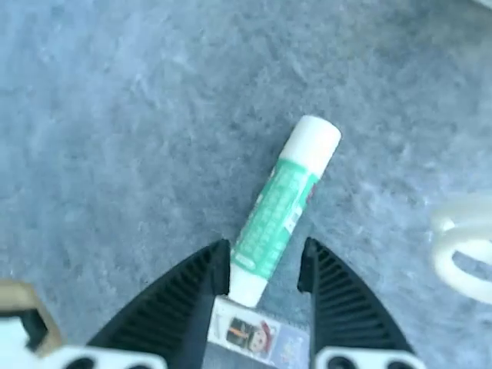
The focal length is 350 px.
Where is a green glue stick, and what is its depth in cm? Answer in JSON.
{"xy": [284, 200], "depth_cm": 13.7}
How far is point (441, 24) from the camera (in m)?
0.17
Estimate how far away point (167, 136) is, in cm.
16.7
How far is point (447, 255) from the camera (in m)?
0.15
